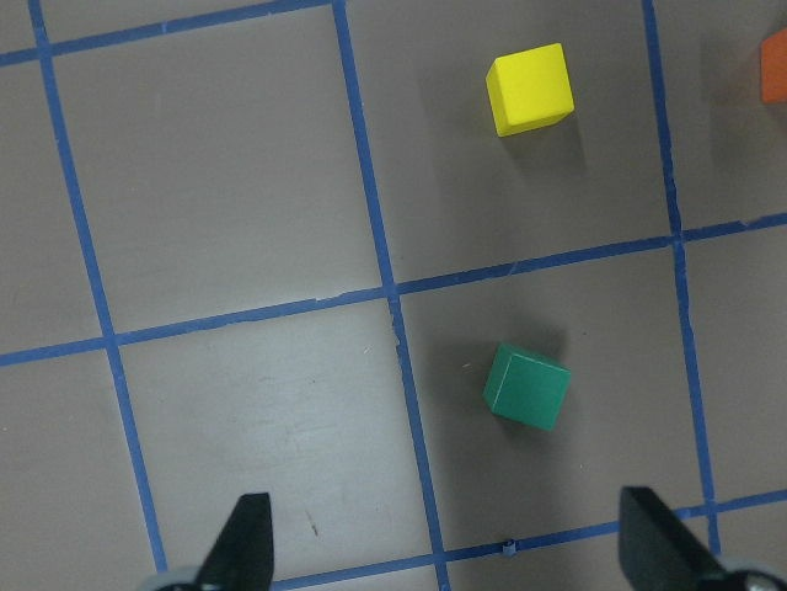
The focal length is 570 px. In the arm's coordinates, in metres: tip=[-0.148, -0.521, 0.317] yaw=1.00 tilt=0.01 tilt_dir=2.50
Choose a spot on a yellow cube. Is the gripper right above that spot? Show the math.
Yellow cube: at (529, 86)
Where the gripper would land: (411, 330)
Gap right in the image ≈ 0.086 m
Gap up in the image ≈ 0.186 m
Image right, in the arm's axes = (cos(yaw), sin(yaw)) = (cos(1.00), sin(1.00)) = (0.540, 0.841)
Image up, in the arm's axes = (-sin(yaw), cos(yaw)) = (-0.841, 0.540)
Move = gap right × image right + gap up × image up = 0.086 × (0.540, 0.841) + 0.186 × (-0.841, 0.540) = (-0.110, 0.173) m
Target = tip + move = (-0.148, -0.521) + (-0.110, 0.173) = (-0.258, -0.348) m
Length of the move = √((-0.110)² + 0.173²) = 0.205 m
Lined up (within 0.02 m)? 0.205 ≥ 0.02, so no
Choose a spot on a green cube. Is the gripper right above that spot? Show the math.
Green cube: at (525, 388)
Where the gripper would land: (411, 330)
Gap right in the image ≈ 0.085 m
Gap up in the image ≈ -0.037 m
Image right, in the arm's axes = (cos(yaw), sin(yaw)) = (cos(1.00), sin(1.00)) = (0.540, 0.841)
Image up, in the arm's axes = (-sin(yaw), cos(yaw)) = (-0.841, 0.540)
Move = gap right × image right + gap up × image up = 0.085 × (0.540, 0.841) + (-0.037) × (-0.841, 0.540) = (0.077, 0.052) m
Target = tip + move = (-0.148, -0.521) + (0.077, 0.052) = (-0.071, -0.469) m
Length of the move = √(0.077² + 0.052²) = 0.093 m
Lined up (within 0.02 m)? 0.093 ≥ 0.02, so no
